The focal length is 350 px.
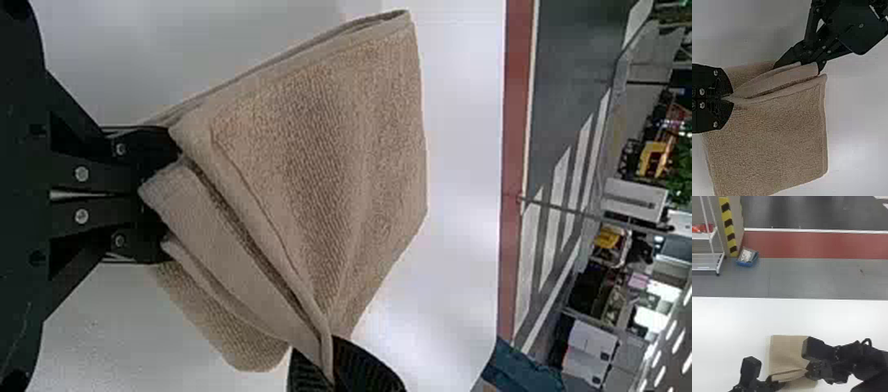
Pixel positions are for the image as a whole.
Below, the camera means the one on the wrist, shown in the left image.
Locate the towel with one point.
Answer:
[327,147]

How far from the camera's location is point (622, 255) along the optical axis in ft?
24.58

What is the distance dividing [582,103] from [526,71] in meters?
2.29

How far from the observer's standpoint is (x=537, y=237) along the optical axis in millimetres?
4374

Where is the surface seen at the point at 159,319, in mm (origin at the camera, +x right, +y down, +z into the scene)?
(-111, 74, 209)

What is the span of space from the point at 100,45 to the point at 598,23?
5.17 meters

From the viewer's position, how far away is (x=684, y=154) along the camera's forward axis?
8089mm

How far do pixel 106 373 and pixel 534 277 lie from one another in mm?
5531

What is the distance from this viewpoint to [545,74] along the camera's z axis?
3.08m

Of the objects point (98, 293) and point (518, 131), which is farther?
point (518, 131)

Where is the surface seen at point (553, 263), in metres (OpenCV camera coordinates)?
(3.388, 1.129, 5.724)

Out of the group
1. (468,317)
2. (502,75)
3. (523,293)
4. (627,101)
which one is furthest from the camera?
(627,101)

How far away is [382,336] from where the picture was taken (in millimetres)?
405

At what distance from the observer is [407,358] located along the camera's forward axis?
1.531ft

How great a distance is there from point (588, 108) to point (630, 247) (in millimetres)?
5171

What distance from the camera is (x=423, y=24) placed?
0.31m

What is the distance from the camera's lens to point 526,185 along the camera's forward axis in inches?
137.77

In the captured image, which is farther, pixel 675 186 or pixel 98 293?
pixel 675 186
